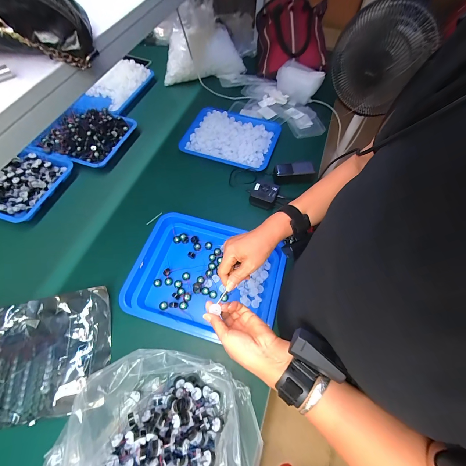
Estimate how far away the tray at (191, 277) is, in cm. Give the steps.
Endpoints: (137, 256), (277, 303)
True span ≈ 38.1 cm
Span in the image = √((277 - 137)² + (303 - 256)²) = 148 px
Focal length ≈ 230 px
Distance from the camera = focal length × true span / span in the image = 230 × 38.1 / 148 = 59.2 cm
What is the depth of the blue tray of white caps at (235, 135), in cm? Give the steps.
Endpoints: (188, 128), (274, 149)
True span ≈ 32.1 cm
Span in the image = √((274 - 188)² + (149 - 128)²) = 89 px
Distance from the camera = focal length × true span / span in the image = 230 × 32.1 / 89 = 83.0 cm
